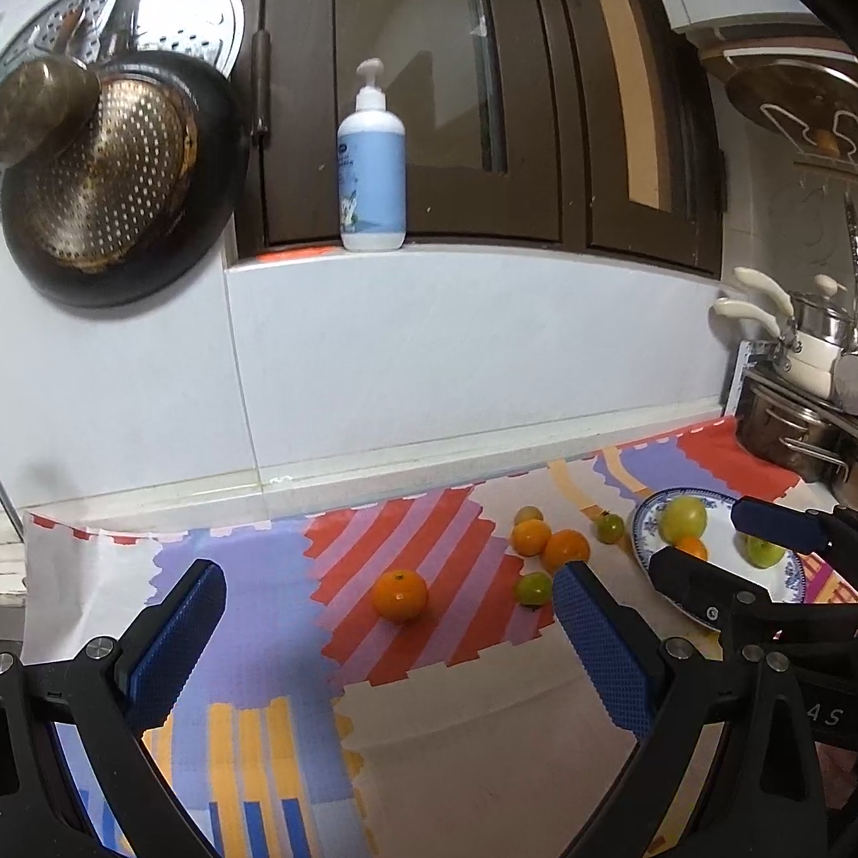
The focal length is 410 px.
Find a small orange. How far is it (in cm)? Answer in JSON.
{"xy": [398, 594], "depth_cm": 27.4}
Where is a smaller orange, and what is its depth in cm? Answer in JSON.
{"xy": [530, 534], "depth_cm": 32.8}
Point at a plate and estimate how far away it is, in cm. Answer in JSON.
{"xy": [717, 537], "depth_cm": 31.6}
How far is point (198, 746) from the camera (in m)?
0.185
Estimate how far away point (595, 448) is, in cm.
45.5
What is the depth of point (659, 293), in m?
0.398
